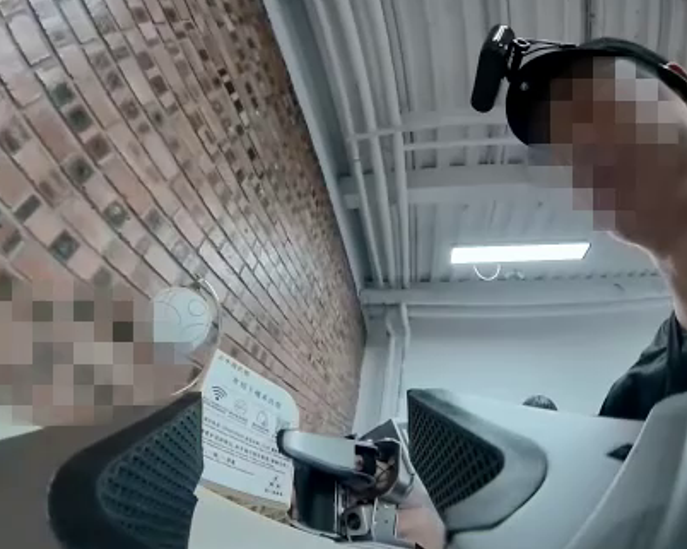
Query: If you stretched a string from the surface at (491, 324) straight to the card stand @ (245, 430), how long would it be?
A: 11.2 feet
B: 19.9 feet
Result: A
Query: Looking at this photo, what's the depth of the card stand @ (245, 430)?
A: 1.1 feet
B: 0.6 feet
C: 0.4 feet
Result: B
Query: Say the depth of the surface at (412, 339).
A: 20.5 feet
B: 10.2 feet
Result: B
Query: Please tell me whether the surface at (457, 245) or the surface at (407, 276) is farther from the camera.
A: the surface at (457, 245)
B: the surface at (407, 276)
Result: B
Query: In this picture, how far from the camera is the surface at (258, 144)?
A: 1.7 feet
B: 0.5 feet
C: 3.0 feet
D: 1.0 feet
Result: C
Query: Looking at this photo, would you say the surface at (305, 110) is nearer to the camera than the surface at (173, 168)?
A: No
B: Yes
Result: A
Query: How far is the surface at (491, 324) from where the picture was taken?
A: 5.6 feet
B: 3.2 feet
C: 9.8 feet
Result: C
